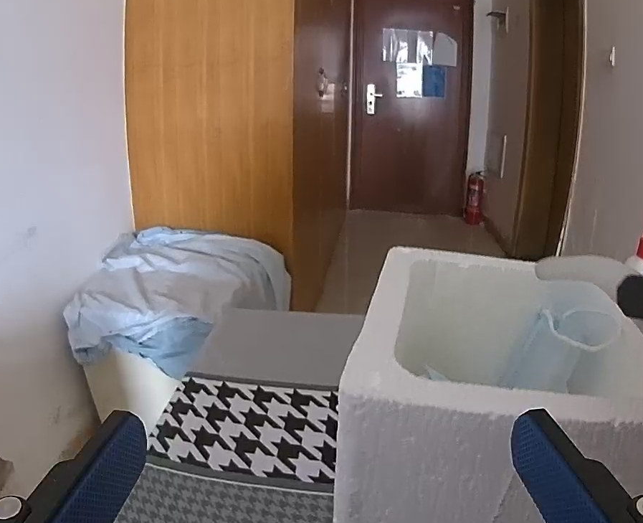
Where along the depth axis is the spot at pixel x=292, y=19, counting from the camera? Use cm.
120.4
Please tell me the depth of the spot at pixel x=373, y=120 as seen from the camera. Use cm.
367.1
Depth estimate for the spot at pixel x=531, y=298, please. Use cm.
28.2
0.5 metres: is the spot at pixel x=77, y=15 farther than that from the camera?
yes
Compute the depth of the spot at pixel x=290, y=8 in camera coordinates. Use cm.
119.1
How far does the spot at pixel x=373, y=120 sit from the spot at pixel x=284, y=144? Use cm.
253.2
